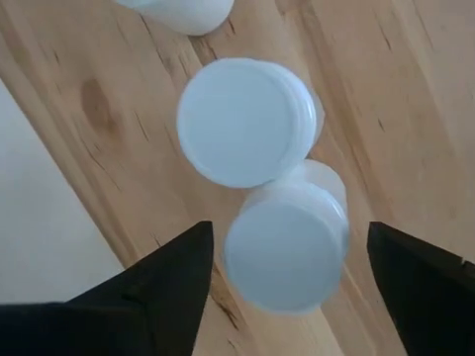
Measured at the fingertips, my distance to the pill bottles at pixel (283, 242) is 0.019 m.
